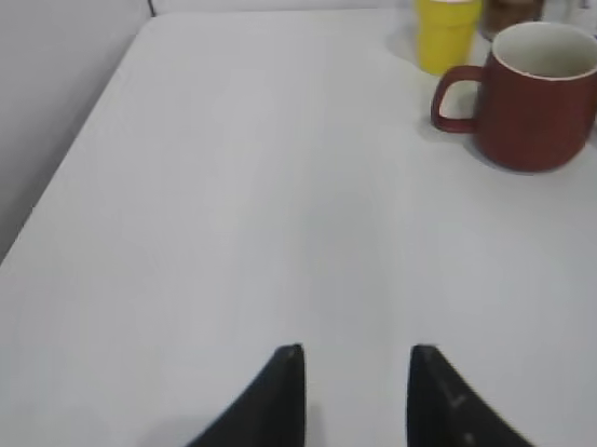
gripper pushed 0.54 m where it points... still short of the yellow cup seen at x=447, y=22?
no
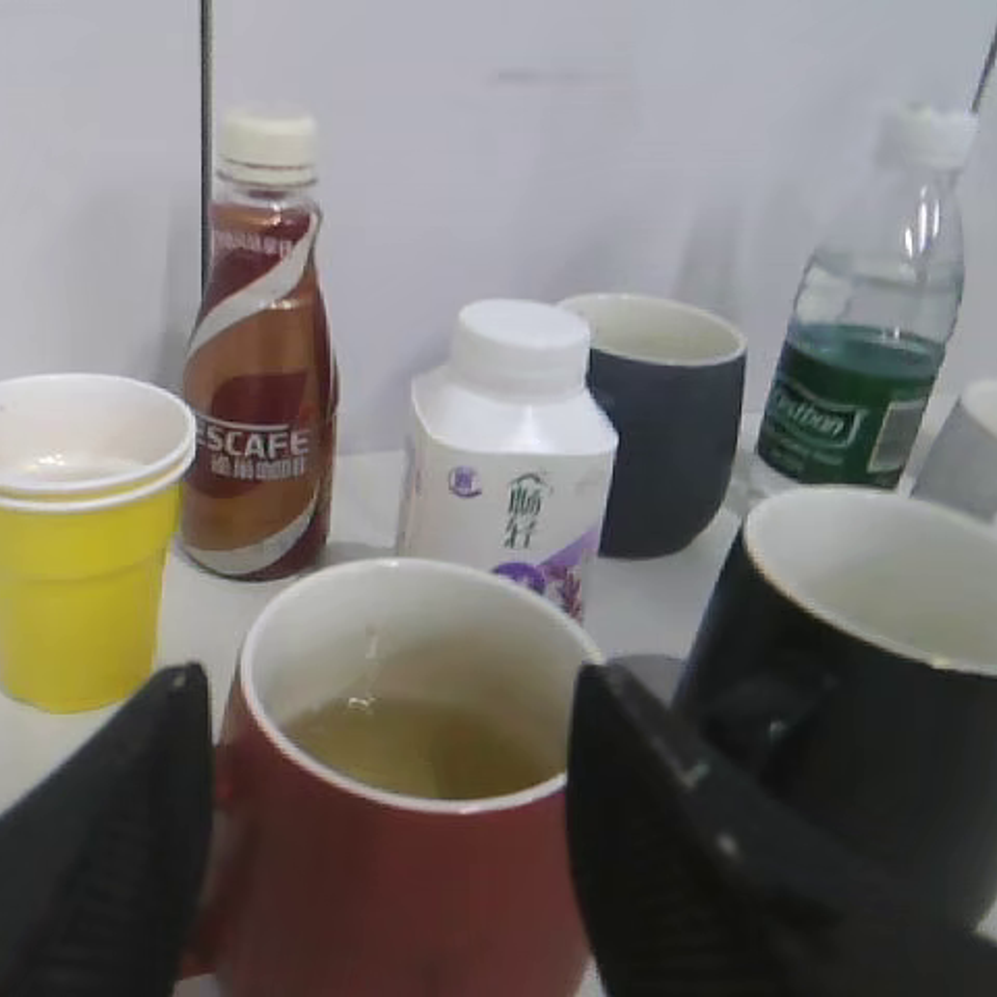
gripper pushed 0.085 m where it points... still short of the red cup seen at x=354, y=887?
no
